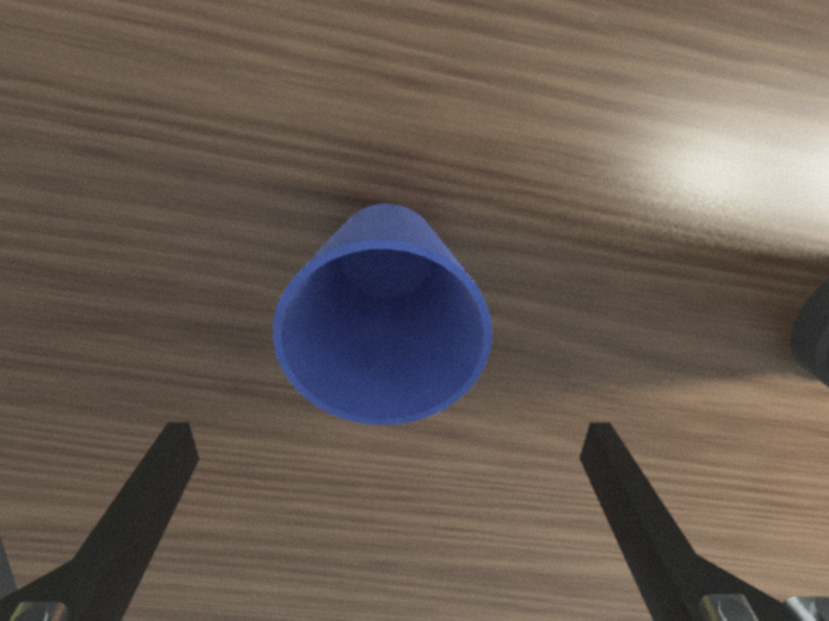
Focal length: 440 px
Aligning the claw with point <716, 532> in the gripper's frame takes 9.8 inches right and 9.8 inches down.
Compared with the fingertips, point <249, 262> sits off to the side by 3.0 inches left.
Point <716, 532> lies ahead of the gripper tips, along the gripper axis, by 5.0 inches.
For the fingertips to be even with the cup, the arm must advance 4.3 inches.
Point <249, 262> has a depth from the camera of 9.1 inches.
